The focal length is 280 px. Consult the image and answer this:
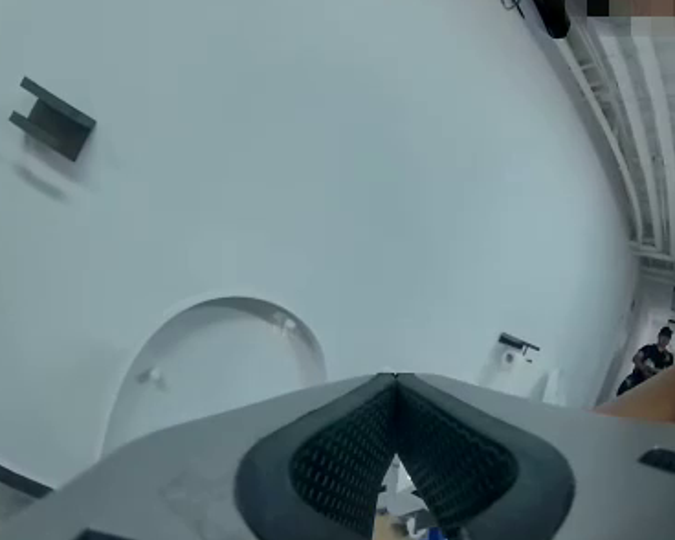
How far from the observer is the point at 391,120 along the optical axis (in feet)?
2.33

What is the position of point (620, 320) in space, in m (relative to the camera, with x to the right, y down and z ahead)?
(3.162, 0.690, 2.176)

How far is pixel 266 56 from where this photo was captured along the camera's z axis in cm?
54.9

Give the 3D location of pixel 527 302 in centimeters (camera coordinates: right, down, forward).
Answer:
(91.9, 18.0, 116.5)

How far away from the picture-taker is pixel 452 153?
0.82m

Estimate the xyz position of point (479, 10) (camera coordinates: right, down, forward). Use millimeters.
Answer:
(534, -1046, 734)

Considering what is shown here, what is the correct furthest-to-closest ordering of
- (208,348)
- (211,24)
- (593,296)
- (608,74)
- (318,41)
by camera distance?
(593,296)
(608,74)
(318,41)
(211,24)
(208,348)

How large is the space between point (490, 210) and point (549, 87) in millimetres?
865

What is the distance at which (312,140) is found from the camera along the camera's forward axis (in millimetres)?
644

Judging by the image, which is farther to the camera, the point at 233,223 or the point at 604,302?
the point at 604,302

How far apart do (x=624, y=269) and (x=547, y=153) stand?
220.8cm

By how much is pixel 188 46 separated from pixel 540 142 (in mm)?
1415

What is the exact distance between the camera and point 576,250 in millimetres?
1338

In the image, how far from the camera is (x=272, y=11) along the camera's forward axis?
1.695 ft

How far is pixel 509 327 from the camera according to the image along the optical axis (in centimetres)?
113.4

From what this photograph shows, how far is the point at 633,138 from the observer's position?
1.03m

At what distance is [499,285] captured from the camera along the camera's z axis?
1.05m

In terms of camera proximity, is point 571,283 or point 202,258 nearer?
point 202,258

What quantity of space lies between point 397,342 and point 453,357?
0.31m

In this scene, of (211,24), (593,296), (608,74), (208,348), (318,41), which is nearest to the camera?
(208,348)

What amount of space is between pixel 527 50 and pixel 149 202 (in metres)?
1.61

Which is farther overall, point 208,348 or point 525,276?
point 525,276

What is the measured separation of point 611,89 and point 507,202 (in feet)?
3.78
